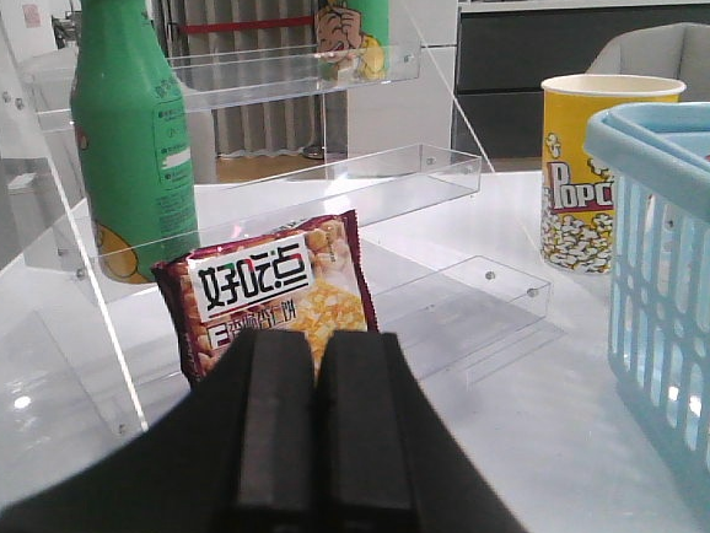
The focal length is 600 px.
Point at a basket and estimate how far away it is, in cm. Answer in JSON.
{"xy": [655, 144], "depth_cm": 31.2}
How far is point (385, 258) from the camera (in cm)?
65.8
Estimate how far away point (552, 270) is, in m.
0.608
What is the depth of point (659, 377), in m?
0.364
